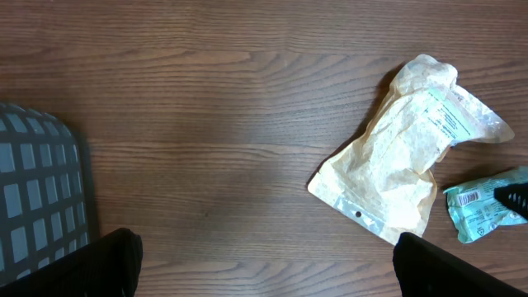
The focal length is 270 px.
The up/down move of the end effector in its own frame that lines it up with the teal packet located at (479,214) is 6.1 inches down.
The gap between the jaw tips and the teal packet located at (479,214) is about 14.8 inches.
